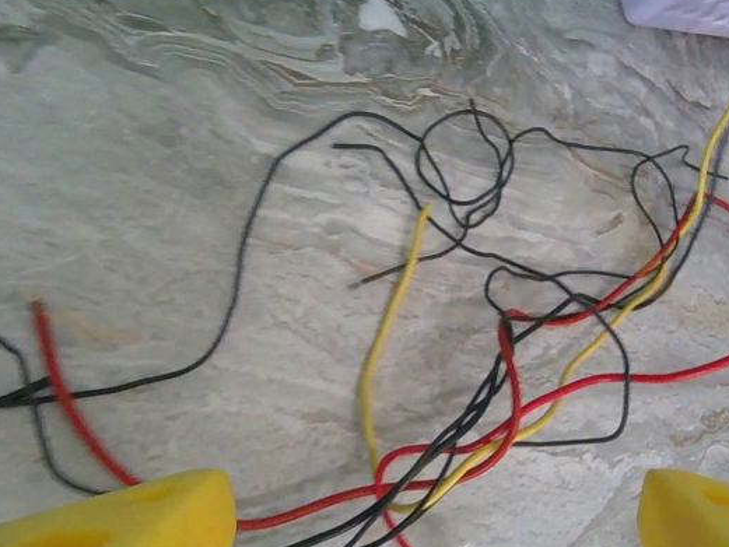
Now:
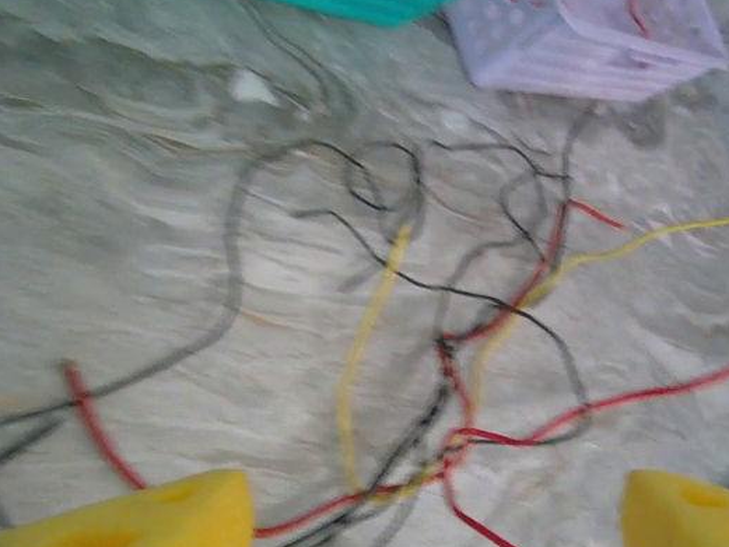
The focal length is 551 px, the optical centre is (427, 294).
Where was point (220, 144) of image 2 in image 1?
[341, 77]
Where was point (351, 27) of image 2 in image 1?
out of view
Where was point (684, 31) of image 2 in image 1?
out of view
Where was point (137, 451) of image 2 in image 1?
[234, 399]
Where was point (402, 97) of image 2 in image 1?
[543, 32]
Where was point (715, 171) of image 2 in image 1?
out of view
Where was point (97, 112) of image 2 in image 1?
[217, 36]
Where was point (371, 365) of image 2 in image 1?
[484, 334]
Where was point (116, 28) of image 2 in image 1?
out of view
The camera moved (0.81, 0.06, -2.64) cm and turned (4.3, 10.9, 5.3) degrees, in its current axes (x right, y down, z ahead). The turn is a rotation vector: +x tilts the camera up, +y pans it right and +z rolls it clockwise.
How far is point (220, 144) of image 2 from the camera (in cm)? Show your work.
Match in image 1: (341, 77)
Lens distortion: small
Corrected for the turn = (341, 77) rotated by (-4.3, -10.9, -5.3) degrees = (214, 127)
Parallax in y = 127 - 144 = -17 px
Pixels from centre = 127 - 294 = -167 px
Depth = (focal length * move down - pixels from centre * move ahead) / parallax = (551 * 0.06 - (-167) * (-2.64)) / (-17) = (33.06 - 440.88) / (-17) = -407.82 / (-17) = 24.0 cm
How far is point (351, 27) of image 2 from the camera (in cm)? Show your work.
Match in image 1: out of view, so can't triangulate
Depth by eye: about 31.1 cm
